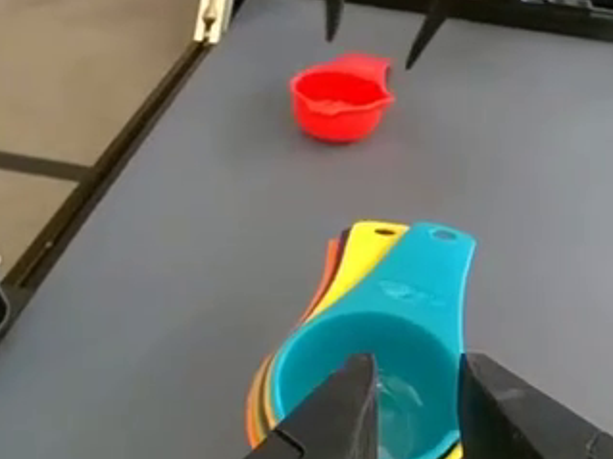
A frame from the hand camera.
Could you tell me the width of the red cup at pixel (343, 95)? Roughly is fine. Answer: 7 centimeters wide.
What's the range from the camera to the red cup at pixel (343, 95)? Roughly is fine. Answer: Its depth is about 42 centimeters.
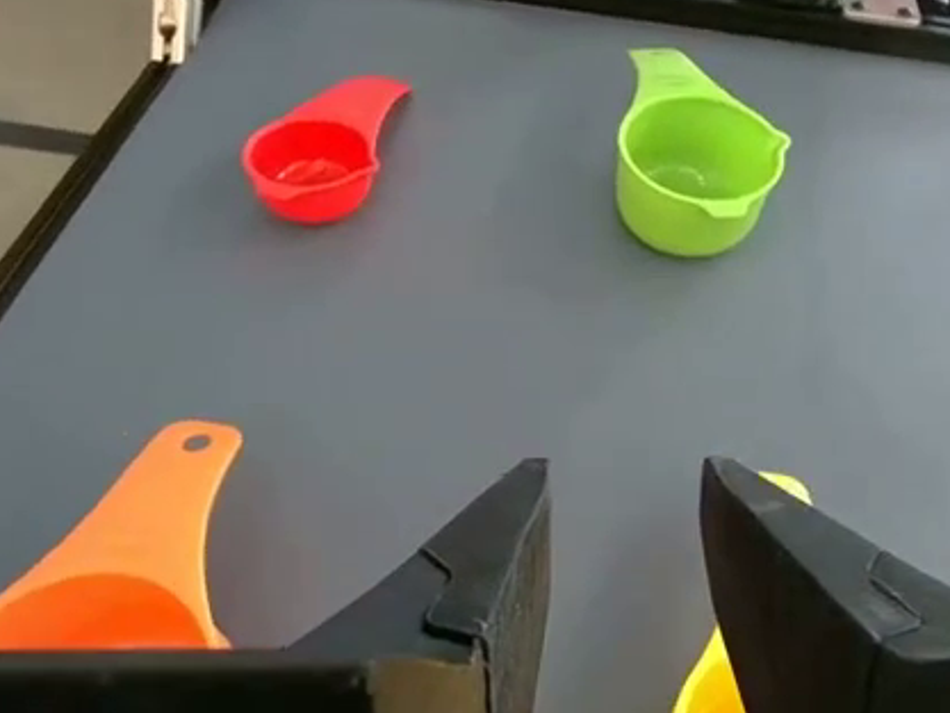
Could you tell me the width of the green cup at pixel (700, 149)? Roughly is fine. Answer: 8 centimeters wide.
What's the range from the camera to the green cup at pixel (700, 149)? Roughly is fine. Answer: Its depth is about 40 centimeters.
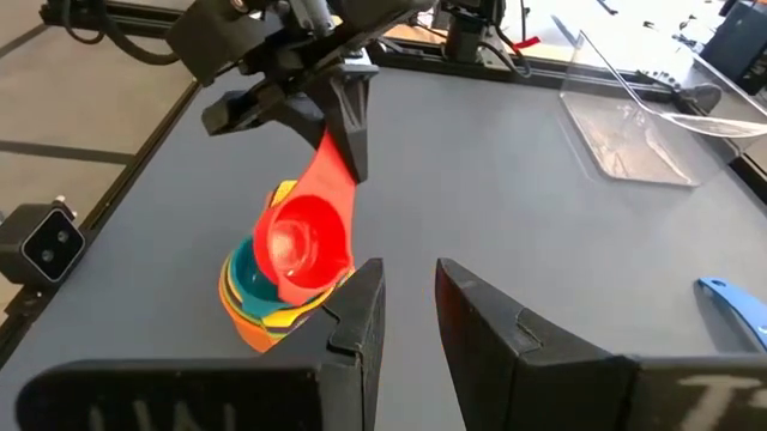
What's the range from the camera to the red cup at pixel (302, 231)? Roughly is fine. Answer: Its depth is about 27 centimeters.
